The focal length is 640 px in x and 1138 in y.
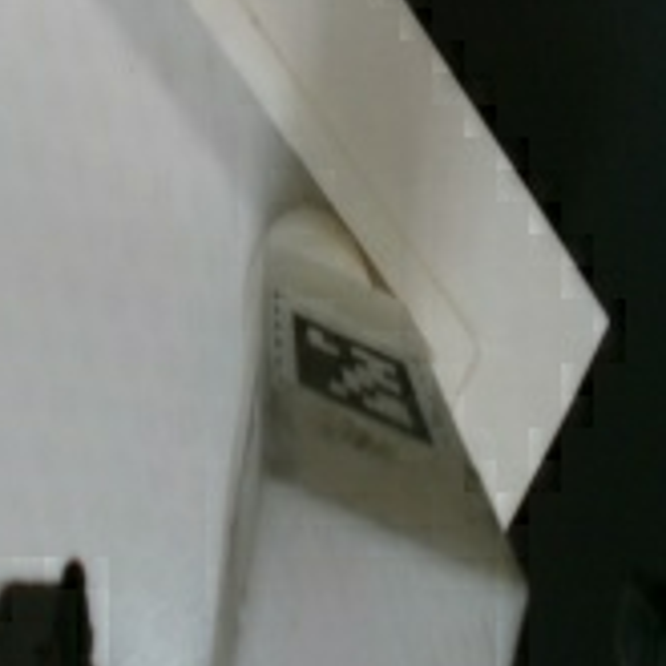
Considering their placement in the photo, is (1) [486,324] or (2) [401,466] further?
(1) [486,324]

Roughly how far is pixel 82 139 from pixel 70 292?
0.022m

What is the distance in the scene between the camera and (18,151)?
0.153 metres

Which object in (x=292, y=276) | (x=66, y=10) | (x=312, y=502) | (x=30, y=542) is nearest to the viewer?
(x=312, y=502)

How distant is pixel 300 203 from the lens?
0.526 feet

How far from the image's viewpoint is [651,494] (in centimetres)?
18.3

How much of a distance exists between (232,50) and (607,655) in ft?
0.477

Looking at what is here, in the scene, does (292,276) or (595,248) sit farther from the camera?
(595,248)

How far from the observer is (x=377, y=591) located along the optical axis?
70 mm

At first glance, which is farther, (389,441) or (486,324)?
(486,324)

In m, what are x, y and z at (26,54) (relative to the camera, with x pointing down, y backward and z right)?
(-0.038, -0.150, -0.074)

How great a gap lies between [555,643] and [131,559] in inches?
4.74

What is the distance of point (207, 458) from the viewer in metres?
0.170

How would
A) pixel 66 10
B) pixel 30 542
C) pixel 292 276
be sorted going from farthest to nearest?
pixel 30 542 → pixel 66 10 → pixel 292 276

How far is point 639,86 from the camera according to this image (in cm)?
16.4

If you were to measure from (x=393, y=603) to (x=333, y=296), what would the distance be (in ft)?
0.187

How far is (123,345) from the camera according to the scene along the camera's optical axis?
163mm

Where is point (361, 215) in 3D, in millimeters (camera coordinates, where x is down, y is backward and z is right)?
(-14, -135, 6)

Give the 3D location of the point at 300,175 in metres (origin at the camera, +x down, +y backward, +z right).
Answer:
(-0.022, -0.159, -0.008)

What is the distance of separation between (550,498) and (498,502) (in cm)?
4.1

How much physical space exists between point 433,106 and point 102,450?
3.90 inches

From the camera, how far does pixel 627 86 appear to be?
16.4 cm

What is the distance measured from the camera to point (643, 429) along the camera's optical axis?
0.180 metres
